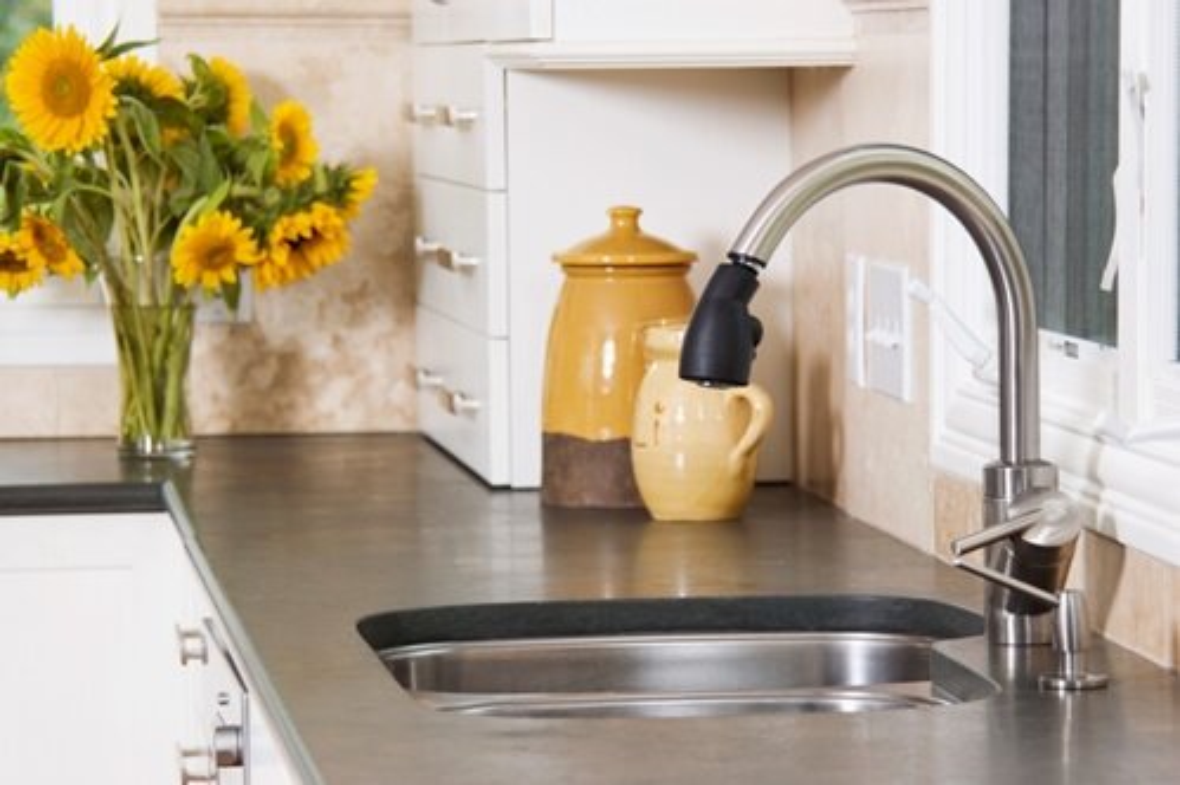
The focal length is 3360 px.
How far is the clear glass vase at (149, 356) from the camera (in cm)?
411.1
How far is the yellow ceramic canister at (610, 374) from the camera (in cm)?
357.4
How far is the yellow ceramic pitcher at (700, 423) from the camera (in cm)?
338.9
